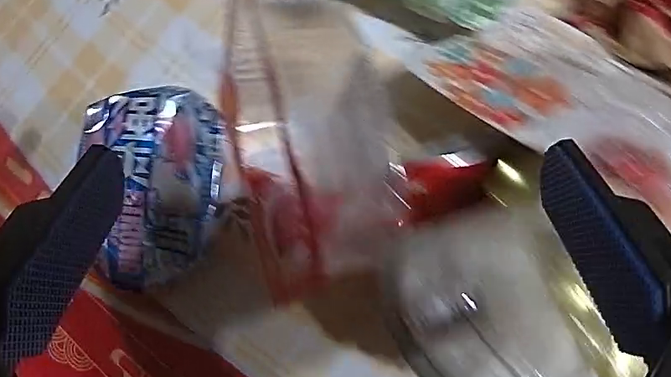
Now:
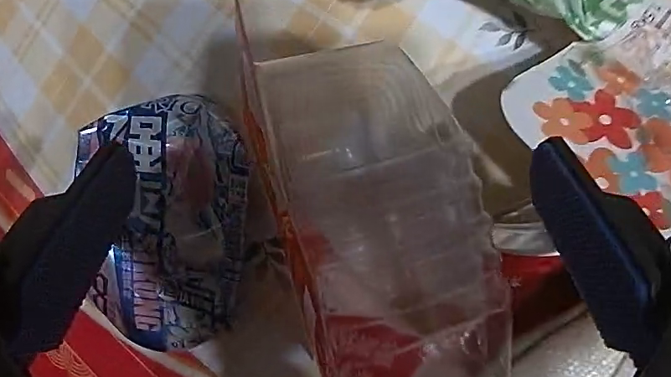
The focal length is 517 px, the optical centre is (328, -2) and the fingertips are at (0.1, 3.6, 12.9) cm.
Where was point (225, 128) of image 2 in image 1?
[207, 106]
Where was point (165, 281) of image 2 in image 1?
[148, 230]
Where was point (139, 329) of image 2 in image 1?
[121, 272]
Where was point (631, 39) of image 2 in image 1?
[505, 34]
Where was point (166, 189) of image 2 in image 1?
[155, 153]
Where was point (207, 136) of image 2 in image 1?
[192, 110]
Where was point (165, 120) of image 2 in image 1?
[158, 99]
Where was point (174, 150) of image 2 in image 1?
[164, 121]
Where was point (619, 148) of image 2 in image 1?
[494, 91]
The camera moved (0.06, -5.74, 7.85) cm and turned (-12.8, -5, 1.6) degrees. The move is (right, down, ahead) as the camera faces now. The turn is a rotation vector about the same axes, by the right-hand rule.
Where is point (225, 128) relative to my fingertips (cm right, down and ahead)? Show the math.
Same point in image 1: (207, 106)
Lens distortion: small
With the camera's turn undone = (207, 106) rotated by (12.8, 5, -1.6) degrees = (257, -9)
Parallax in y = -9 - 128 = -137 px
Pixels from centre = -9 - (-2) = -7 px
Depth = (focal length × move down - pixels from centre × move ahead) / parallax = (517 × (-5.74) - (-7) × 7.85) / (-137) = (-2967.58 - (-54.95)) / (-137) = -2912.63 / (-137) = 21.3 cm
Right of the camera ≈ -4.4 cm
Down from the camera ≈ 5.6 cm
From the fingertips = (right, down, depth) - fingertips = (-4.4, 5.6, 21.3) - (0.1, 3.6, 12.9) = (-4.5, 2.0, 8.4) cm
Between the fingers? no
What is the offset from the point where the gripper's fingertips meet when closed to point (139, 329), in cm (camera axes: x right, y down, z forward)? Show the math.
Same point in image 1: (121, 272)
Lens distortion: too large to triangulate
Depth by eye ≈ 18.8 cm
Right of the camera ≈ -8.6 cm
Down from the camera ≈ 15.1 cm
From the fingertips = (right, down, depth) - fingertips = (-8.6, 15.1, 18.8) - (0.1, 3.6, 12.9) = (-8.7, 11.5, 5.9) cm
Between the fingers? no
